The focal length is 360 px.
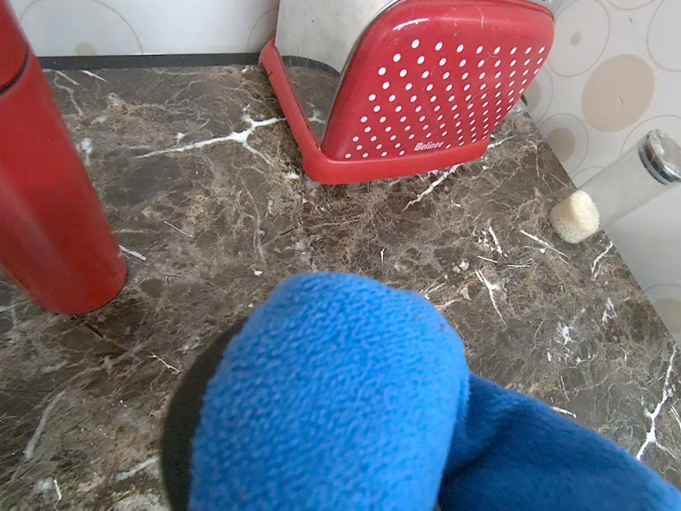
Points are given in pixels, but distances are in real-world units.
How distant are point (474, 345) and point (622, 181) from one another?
279 millimetres

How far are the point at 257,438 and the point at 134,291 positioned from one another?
0.30m

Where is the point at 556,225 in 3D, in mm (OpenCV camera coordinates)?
(322, -41, 511)

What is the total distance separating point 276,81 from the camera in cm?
42.0

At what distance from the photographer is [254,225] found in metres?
0.37

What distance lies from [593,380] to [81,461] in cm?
52.4

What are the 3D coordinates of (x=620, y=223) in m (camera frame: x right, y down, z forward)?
(0.489, -0.052, 0.589)

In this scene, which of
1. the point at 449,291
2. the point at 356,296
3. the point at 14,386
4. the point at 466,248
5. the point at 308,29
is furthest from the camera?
the point at 466,248

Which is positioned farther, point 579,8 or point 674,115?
point 579,8

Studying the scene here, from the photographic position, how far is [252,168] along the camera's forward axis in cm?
40.0

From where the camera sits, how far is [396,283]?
15.49 inches

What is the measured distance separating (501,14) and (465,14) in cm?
4.4

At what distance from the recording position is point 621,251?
0.60m

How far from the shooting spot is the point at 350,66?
308 mm

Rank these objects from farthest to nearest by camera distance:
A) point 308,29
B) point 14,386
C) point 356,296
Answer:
point 308,29 → point 14,386 → point 356,296

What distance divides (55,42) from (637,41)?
746 mm

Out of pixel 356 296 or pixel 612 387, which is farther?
pixel 612 387

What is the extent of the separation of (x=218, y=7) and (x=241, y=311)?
0.33 m

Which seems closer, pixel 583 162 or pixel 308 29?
pixel 308 29

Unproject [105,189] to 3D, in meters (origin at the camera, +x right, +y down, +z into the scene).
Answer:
(-0.204, -0.052, 0.345)

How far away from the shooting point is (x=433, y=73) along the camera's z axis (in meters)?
0.33

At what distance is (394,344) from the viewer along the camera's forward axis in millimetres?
64

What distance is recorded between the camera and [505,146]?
56.2cm
